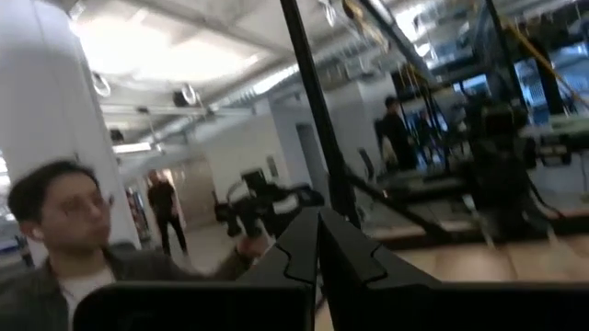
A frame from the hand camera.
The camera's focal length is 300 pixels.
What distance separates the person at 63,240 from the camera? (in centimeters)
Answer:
The camera is 57.5 cm from the person at 63,240.
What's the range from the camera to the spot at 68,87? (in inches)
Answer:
I'd say 86.8 in.
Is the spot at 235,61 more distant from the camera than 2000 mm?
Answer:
Yes.
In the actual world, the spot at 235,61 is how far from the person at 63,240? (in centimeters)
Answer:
Looks like 410.5 cm.
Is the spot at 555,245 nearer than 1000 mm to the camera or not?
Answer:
Yes.
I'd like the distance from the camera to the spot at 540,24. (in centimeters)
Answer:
About 437.8 cm.
